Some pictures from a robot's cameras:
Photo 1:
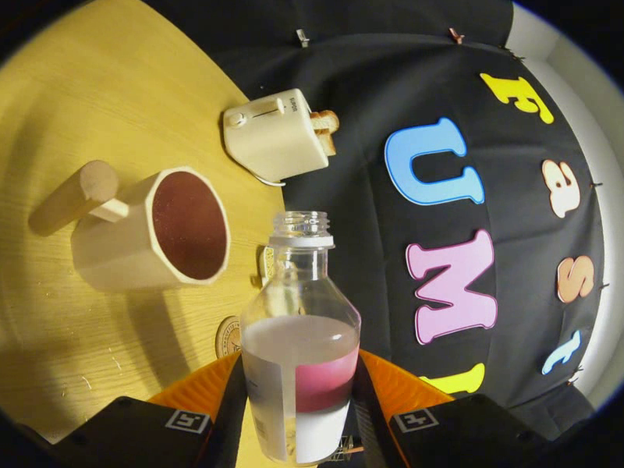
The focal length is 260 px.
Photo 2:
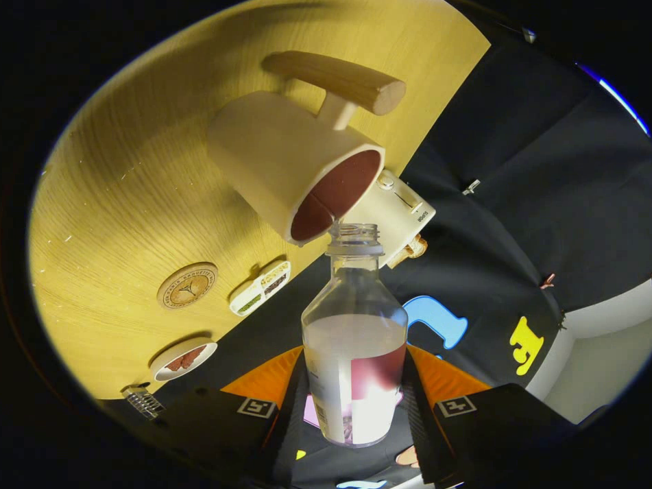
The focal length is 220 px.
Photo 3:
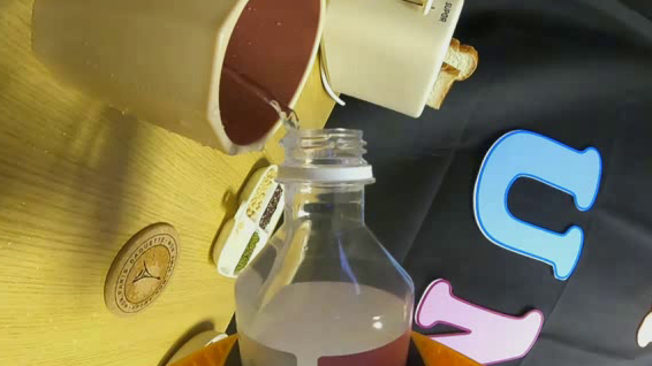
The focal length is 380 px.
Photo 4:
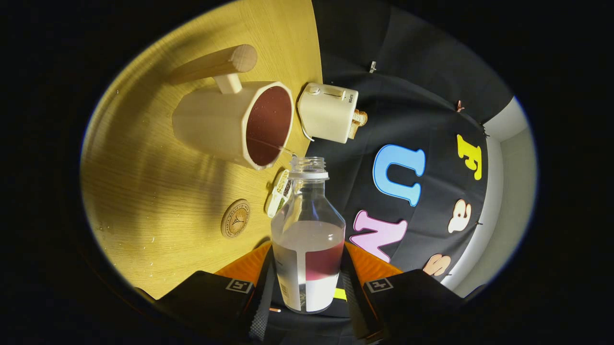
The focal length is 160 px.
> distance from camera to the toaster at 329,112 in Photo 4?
38.3 centimetres
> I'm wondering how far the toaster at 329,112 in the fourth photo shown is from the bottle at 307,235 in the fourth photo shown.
37.8 centimetres
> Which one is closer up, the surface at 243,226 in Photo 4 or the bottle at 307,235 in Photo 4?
The bottle at 307,235 in Photo 4
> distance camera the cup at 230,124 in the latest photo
7.2 centimetres
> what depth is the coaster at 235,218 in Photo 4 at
26.0 centimetres
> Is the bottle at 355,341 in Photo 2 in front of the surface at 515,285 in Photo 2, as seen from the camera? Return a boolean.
True
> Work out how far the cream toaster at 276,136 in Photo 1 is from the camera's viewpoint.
39.8 centimetres
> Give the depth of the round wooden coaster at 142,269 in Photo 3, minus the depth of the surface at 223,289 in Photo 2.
-6.6 centimetres
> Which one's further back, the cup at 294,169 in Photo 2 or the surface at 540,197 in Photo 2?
The surface at 540,197 in Photo 2
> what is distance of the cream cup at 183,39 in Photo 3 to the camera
7.7 centimetres
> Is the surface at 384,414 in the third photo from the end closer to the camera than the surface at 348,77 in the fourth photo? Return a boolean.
True
